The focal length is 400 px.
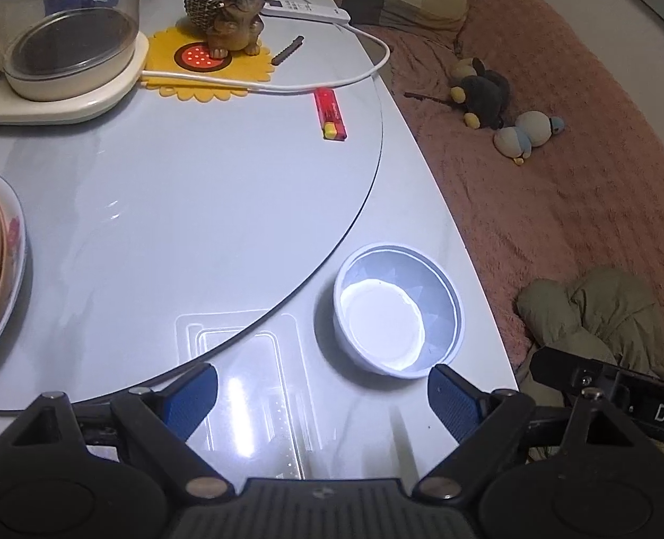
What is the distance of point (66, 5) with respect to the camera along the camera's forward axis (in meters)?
0.216

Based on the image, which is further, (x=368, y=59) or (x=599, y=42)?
(x=599, y=42)

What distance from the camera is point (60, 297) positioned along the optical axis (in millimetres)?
252

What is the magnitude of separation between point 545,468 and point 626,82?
166.9 centimetres

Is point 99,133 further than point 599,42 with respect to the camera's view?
No

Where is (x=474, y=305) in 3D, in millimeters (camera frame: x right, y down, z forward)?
(150, 37, 402)

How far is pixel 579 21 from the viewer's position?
1.206 m

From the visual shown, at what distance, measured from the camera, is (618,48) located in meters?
1.078

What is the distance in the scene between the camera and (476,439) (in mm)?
78

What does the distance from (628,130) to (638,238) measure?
0.374 m

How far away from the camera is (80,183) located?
0.980 ft

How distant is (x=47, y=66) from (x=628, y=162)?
4.708 feet

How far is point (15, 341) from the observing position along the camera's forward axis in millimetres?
224

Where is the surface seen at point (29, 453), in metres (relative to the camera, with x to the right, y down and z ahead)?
(-0.060, 0.036, 0.056)

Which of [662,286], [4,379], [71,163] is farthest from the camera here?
[662,286]

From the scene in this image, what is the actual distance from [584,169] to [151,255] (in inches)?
51.98

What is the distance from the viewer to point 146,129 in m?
0.347

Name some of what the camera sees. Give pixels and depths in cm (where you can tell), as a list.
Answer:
- turntable (218,199): 33.6 cm
- glass kettle (55,24)
- red lighter (330,114): 42.1 cm
- white bowl (396,310): 36.7 cm
- dog figurine (230,8): 36.8 cm
